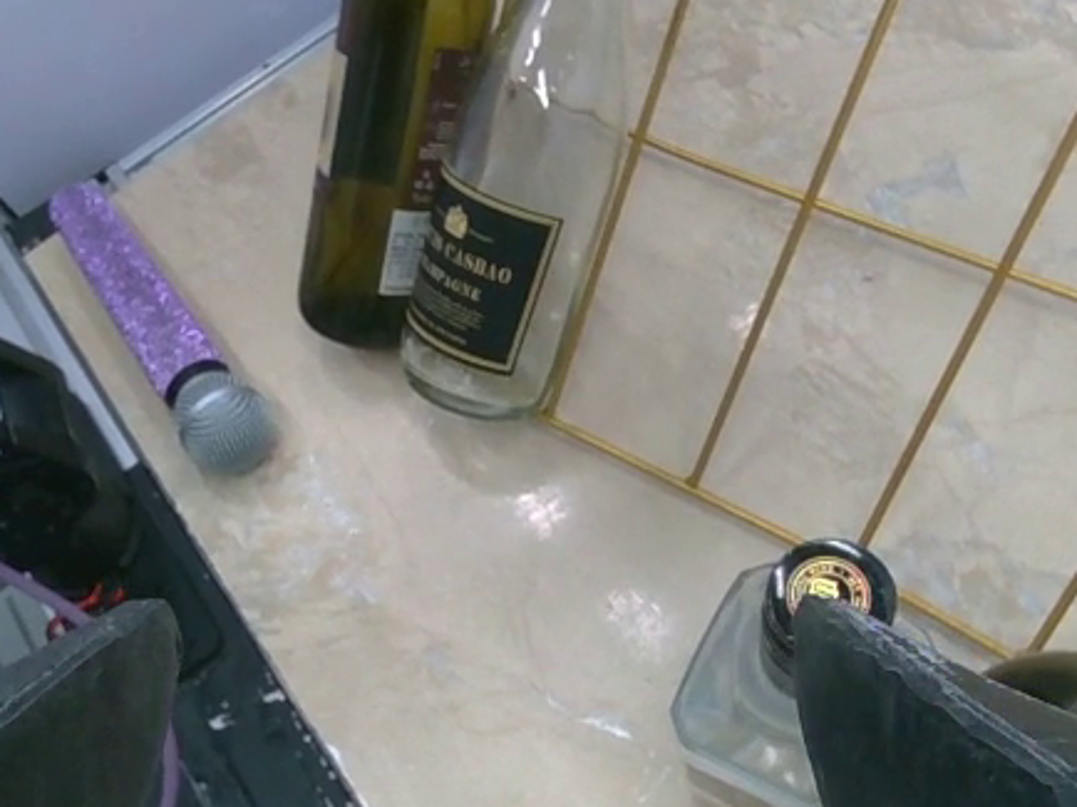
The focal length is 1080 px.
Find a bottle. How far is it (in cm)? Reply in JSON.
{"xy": [542, 130], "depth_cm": 47.5}
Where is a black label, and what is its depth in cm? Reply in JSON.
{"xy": [492, 239], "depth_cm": 48.6}
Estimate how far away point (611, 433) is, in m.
0.58
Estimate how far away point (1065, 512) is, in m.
0.51
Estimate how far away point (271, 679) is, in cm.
55.6
